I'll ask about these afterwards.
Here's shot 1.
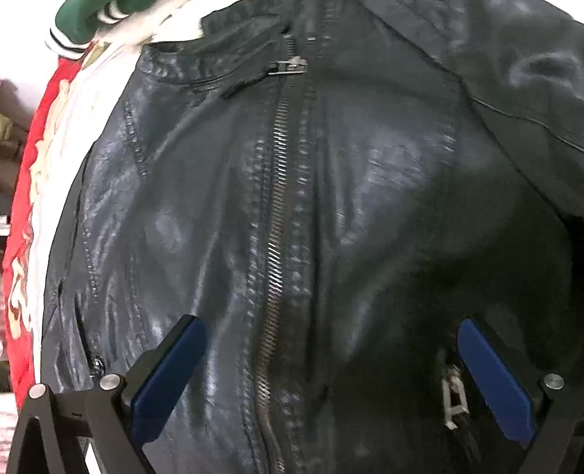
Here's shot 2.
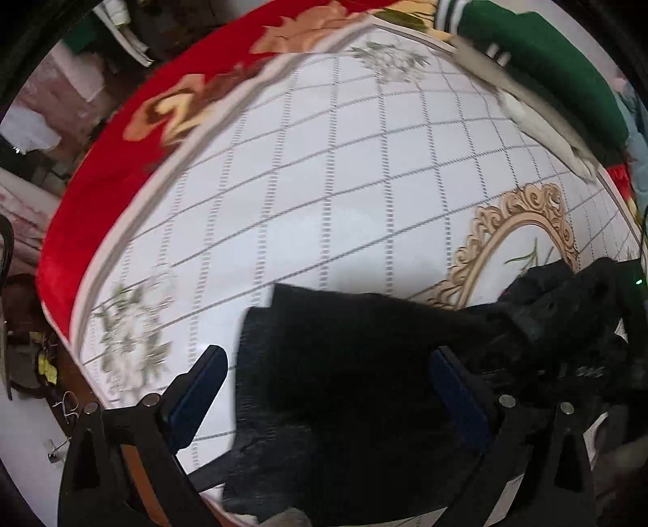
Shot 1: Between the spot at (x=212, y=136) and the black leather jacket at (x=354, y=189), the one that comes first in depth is the black leather jacket at (x=354, y=189).
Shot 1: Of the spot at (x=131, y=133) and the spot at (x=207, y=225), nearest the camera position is the spot at (x=207, y=225).
